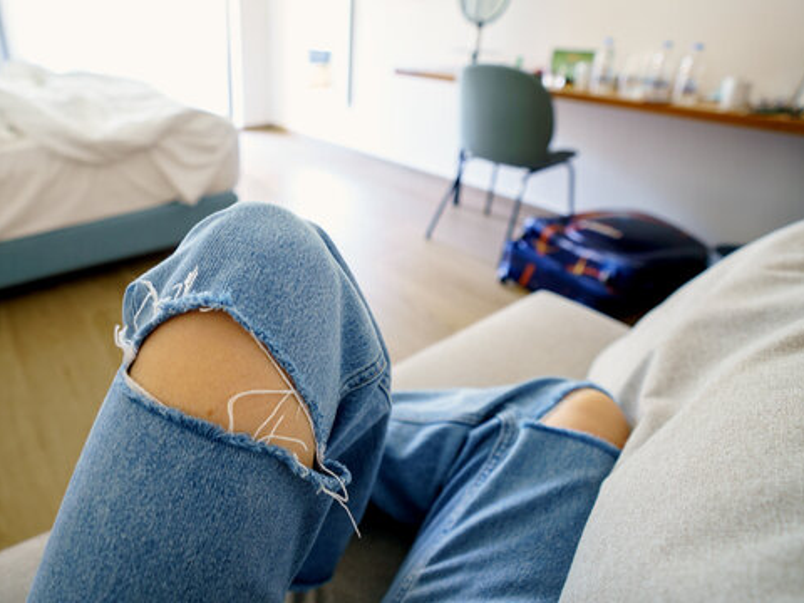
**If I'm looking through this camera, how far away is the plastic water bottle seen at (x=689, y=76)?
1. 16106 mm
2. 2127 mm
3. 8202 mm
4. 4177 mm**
2.

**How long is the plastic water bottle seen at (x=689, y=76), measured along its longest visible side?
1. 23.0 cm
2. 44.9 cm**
1.

